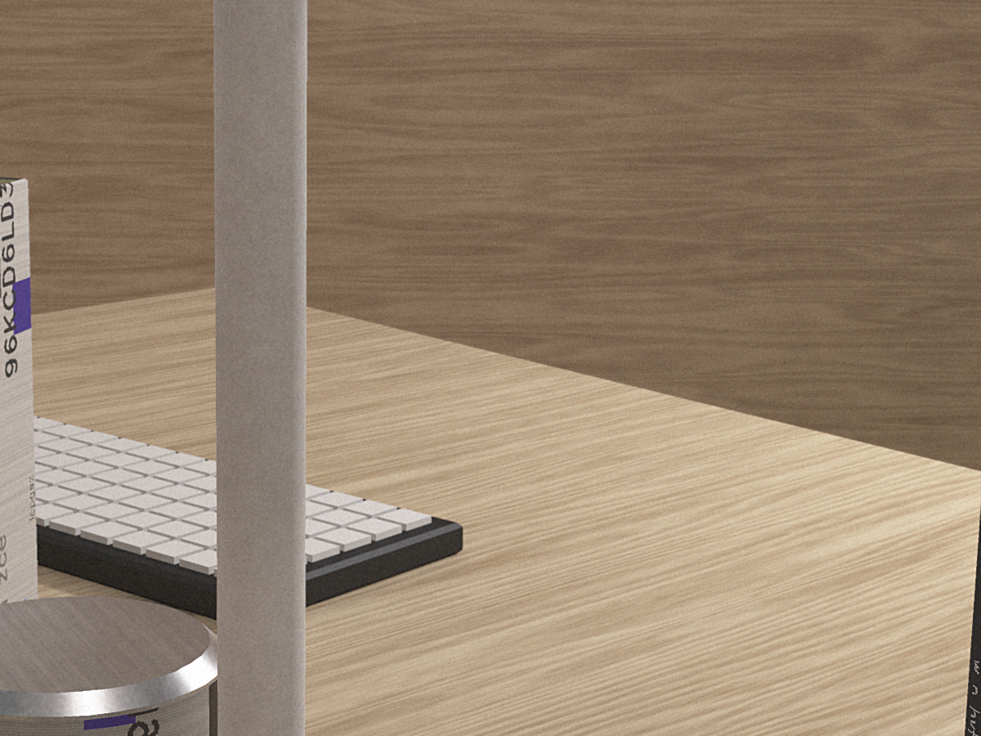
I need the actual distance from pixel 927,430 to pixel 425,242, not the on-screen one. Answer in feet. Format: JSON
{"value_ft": 2.8}
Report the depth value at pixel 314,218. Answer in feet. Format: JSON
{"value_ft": 11.2}
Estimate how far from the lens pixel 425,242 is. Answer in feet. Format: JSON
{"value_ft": 11.3}
